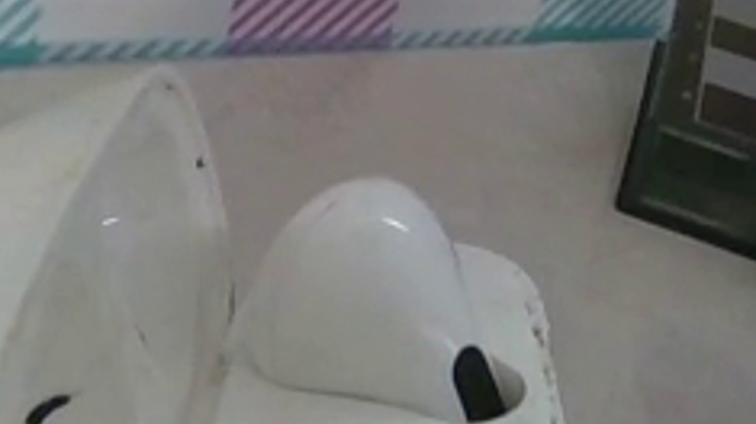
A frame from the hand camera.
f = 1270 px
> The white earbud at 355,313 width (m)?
I'd put it at 0.013 m.
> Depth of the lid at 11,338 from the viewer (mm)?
It's 53 mm away.
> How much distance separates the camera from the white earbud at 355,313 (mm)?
It's about 72 mm away.
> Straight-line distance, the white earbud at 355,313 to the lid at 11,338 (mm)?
24 mm or so.
